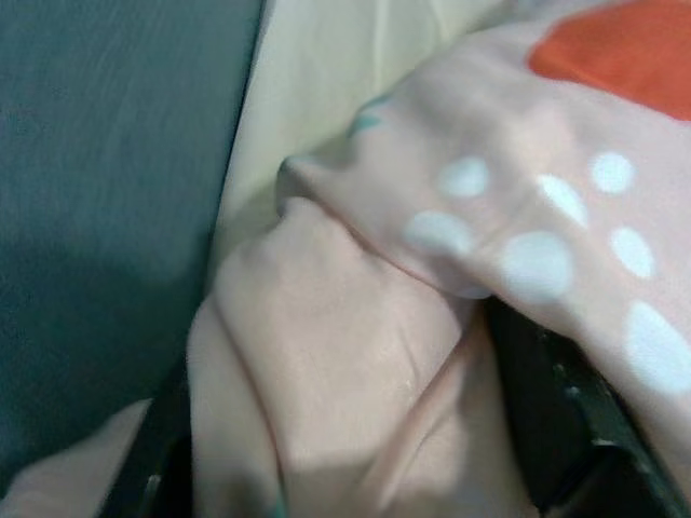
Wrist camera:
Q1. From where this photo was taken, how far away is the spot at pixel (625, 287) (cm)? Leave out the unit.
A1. 7.0

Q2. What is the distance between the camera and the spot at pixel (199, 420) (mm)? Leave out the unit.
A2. 64

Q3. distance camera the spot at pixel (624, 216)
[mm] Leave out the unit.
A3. 79

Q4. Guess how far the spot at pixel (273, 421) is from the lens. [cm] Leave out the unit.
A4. 6.5

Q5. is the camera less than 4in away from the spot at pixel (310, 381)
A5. yes

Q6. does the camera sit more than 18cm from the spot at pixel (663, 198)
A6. no

